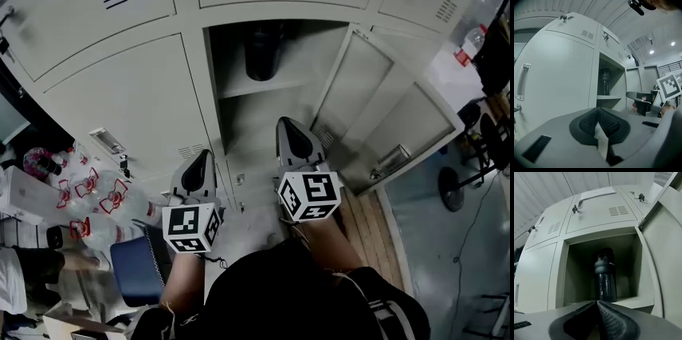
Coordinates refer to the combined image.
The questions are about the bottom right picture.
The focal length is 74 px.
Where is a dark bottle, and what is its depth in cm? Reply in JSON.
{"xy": [606, 277], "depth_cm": 24.8}
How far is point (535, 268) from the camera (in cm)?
24.4
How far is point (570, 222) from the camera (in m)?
0.291
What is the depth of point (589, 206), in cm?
31.2
